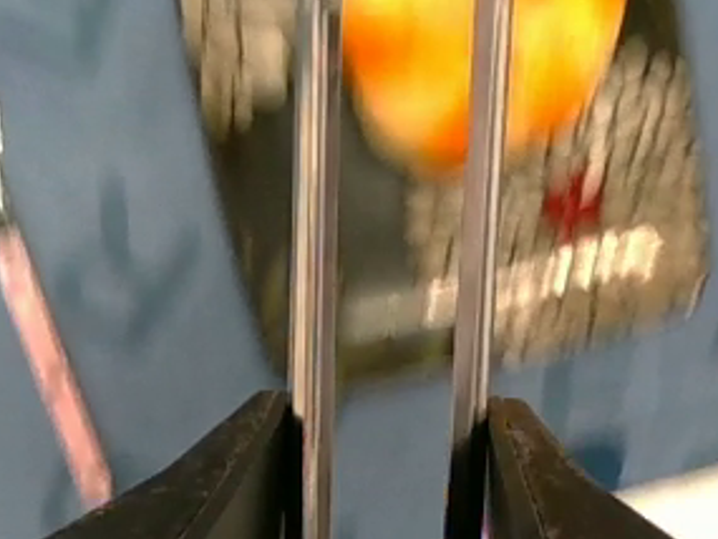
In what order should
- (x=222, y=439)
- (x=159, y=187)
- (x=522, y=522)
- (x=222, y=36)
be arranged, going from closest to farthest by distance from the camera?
(x=522, y=522) < (x=222, y=439) < (x=222, y=36) < (x=159, y=187)

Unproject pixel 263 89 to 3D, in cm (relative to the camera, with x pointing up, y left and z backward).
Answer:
(6.9, 3.6, -38.5)

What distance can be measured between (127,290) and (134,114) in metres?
0.071

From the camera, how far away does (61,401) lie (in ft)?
1.350

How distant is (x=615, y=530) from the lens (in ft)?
0.292

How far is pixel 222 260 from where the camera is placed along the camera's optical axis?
40.9 cm

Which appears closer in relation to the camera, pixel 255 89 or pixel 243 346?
pixel 255 89

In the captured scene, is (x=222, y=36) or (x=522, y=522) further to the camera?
(x=222, y=36)

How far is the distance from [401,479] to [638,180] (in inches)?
6.55

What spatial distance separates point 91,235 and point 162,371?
63 millimetres

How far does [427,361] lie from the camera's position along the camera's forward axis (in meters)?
0.417

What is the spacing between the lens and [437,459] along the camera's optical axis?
43.7cm

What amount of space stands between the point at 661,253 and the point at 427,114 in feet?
0.423

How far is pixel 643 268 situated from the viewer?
0.419 m

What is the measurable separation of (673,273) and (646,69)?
87 mm

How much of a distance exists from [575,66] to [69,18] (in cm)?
19.2

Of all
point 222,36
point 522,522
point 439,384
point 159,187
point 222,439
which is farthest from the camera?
point 439,384

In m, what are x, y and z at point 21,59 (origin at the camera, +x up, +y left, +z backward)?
(0.079, 0.127, -0.385)

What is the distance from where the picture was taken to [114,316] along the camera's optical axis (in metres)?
0.409

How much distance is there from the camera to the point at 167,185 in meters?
0.401

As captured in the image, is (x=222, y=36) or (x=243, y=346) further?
(x=243, y=346)

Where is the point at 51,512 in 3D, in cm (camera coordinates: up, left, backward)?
(-10.3, 12.9, -42.2)

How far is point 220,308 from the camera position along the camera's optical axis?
413mm
